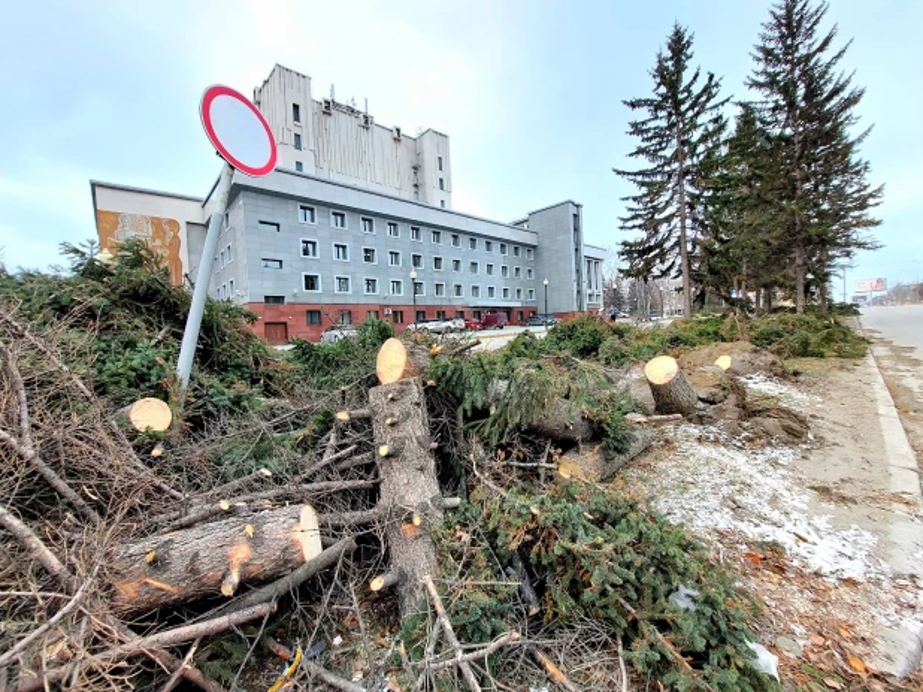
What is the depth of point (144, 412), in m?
2.887
